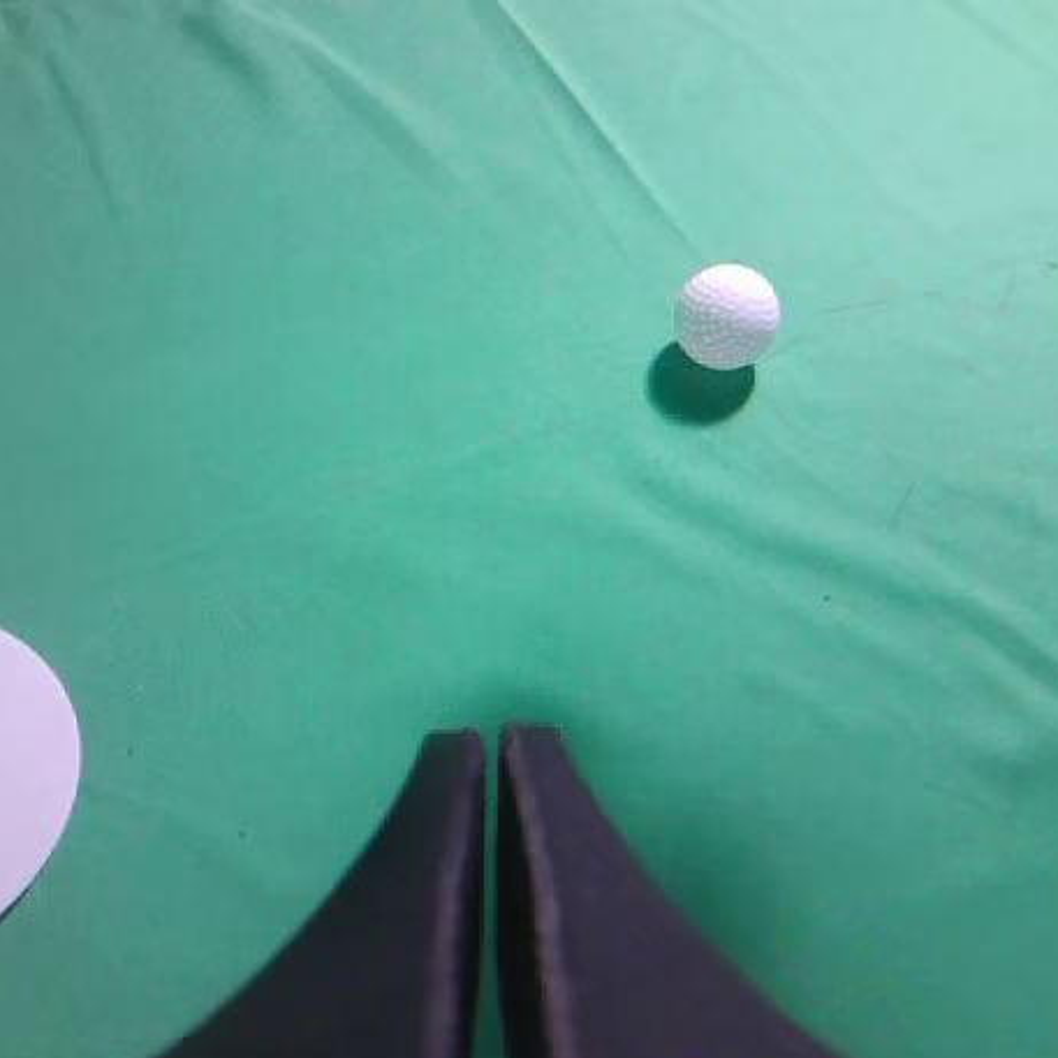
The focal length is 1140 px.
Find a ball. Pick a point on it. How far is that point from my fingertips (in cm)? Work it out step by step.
Where the fingertips would meet: at (500, 817), depth ≈ 12.0 cm
Ball: at (728, 313), depth ≈ 42.6 cm
Forward = object depth − fingertip depth = 42.6 − 12.0 = 30.6 cm
Right of the fingertips ≈ 9.1 cm
Down from the fingertips ≈ -10.8 cm
Total distance = √(forward² + right² + down²) = √(30.6² + 9.1² + (-10.8)²) = 33.7 cm
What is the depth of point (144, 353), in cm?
45.6
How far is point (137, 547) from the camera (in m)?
0.40
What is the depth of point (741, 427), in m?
0.44
